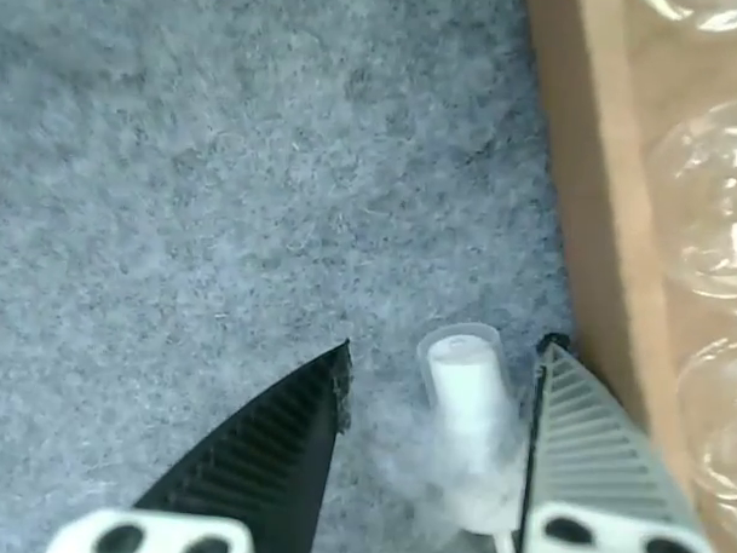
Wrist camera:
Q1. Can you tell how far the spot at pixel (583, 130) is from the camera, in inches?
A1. It's about 3.4 inches away.

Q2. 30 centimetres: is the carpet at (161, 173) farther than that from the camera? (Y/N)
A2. N

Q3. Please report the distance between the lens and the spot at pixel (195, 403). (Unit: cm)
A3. I'd say 14.1 centimetres.

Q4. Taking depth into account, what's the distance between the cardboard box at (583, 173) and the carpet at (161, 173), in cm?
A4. Around 9.2 centimetres.

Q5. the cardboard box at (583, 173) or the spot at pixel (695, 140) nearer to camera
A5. Should be the cardboard box at (583, 173).

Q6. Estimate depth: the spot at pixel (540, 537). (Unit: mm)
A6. Estimated at 73 millimetres.

